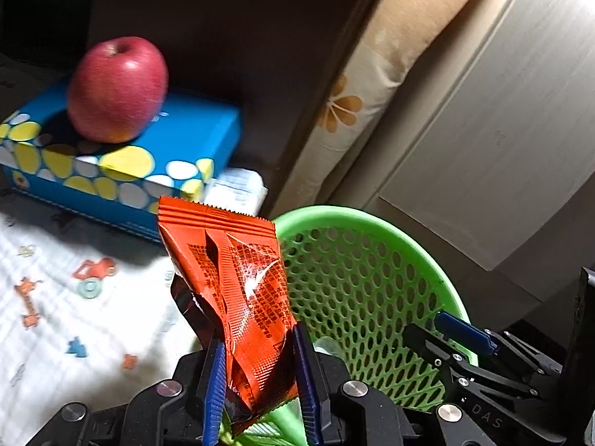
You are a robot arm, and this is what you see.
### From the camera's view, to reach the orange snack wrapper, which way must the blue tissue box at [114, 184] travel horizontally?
Right

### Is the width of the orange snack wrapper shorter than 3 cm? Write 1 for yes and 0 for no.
0

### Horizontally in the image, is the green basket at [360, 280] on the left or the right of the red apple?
Right

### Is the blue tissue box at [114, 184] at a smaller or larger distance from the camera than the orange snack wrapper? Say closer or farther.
Farther

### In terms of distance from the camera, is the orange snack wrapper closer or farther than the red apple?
Closer

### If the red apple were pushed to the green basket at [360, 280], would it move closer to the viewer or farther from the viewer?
Farther

